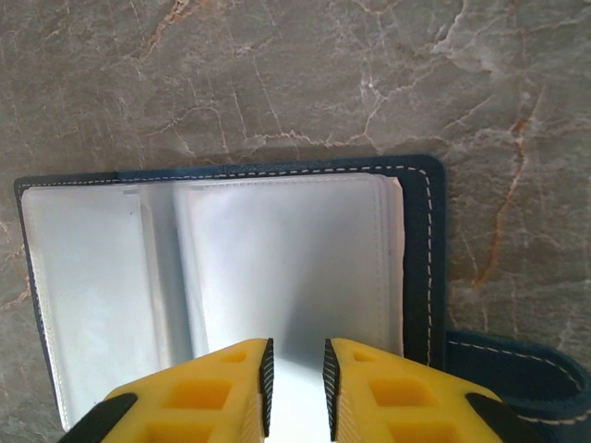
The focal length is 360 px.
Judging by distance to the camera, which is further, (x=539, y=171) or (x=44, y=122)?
(x=44, y=122)

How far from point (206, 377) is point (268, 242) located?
3.7 centimetres

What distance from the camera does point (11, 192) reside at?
0.154 m

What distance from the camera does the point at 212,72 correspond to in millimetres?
101

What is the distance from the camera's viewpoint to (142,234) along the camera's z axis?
11.2cm

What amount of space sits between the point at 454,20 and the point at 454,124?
0.021 m

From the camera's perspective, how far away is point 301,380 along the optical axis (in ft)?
0.328

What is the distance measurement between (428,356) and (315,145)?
58mm

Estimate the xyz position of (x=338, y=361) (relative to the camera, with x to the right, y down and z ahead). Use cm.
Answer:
(0.8, 3.1, 7.7)

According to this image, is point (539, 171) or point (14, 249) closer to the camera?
point (539, 171)

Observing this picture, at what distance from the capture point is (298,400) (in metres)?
0.102

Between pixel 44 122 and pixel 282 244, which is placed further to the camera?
pixel 44 122

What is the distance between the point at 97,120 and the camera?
0.408 feet

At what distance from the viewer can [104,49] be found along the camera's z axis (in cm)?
11.8

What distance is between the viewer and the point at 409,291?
0.084 meters

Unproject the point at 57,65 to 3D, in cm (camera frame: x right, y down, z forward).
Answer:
(-8.7, -5.5, 12.8)

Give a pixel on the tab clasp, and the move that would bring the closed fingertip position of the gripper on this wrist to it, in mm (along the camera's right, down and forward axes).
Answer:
(508, 365), offset (47, -2, -13)

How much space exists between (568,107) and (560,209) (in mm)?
20
